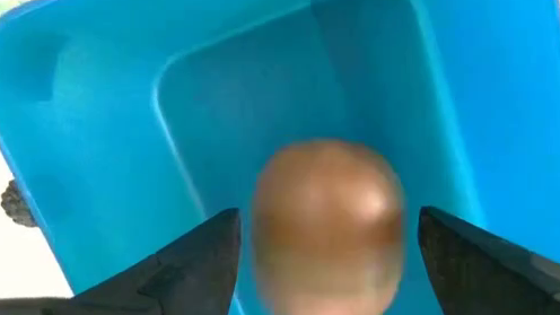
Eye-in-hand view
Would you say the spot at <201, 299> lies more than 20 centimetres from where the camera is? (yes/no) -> no
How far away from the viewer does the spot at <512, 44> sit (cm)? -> 8.2 centimetres
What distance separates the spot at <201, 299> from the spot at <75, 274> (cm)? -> 4.3 centimetres
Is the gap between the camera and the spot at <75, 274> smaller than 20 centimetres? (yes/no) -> yes
